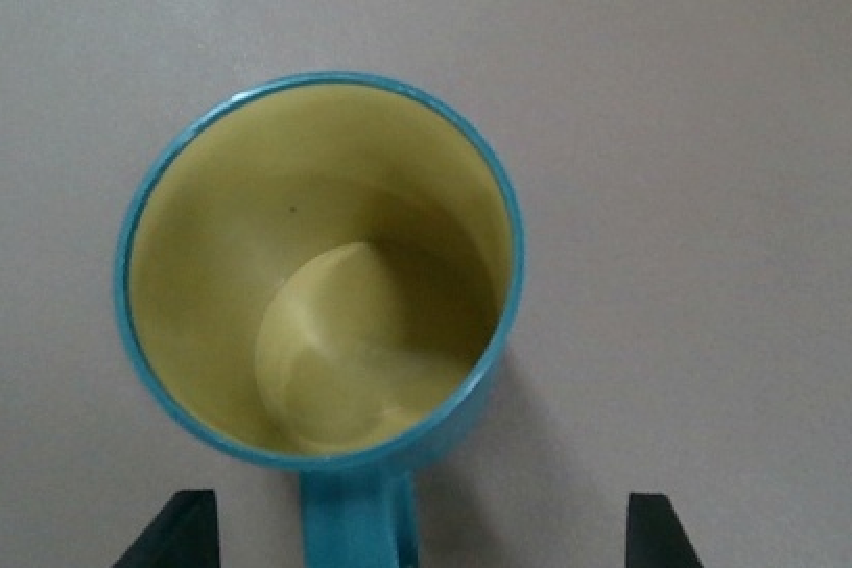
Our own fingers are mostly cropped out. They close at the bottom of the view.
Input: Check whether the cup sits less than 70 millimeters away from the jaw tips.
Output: No
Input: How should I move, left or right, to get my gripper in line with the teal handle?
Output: Left
